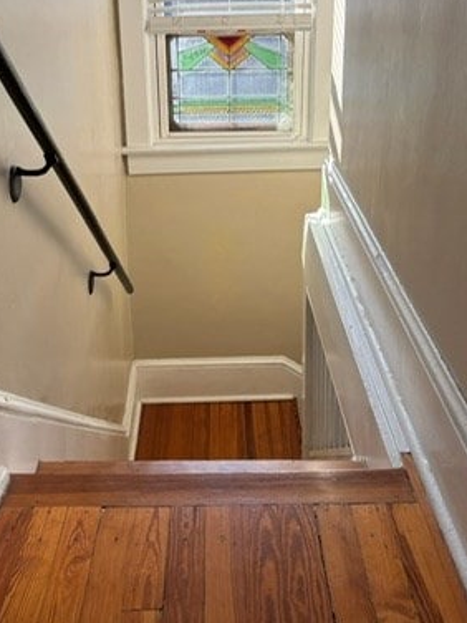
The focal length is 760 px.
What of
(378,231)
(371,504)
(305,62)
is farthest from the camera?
(305,62)

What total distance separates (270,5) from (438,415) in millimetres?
2565

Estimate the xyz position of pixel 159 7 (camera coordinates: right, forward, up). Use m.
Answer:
(-0.34, 3.39, 1.40)

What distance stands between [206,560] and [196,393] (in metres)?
2.84

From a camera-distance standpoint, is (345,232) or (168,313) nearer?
(345,232)

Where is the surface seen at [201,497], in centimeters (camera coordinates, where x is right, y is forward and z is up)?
(-6, 148, -35)

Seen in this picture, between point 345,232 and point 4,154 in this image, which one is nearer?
point 4,154

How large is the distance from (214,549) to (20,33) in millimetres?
1213

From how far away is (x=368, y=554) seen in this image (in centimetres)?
134

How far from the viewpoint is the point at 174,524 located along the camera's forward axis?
141 cm

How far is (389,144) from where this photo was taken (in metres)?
1.69

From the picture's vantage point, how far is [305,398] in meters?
3.49

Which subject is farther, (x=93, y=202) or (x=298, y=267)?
(x=298, y=267)

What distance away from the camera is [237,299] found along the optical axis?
3999 mm

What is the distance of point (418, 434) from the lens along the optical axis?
1.50 meters

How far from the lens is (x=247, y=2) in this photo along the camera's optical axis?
3.38 m

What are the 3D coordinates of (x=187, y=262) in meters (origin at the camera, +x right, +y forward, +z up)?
(-0.23, 3.90, 0.25)

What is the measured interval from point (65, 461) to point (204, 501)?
66 cm

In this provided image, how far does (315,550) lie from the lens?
4.41 feet

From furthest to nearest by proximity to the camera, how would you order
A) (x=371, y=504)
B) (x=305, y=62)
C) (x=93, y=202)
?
(x=305, y=62) → (x=93, y=202) → (x=371, y=504)

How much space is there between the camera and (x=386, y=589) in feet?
4.14

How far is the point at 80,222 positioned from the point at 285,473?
1.26m

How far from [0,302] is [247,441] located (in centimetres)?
244
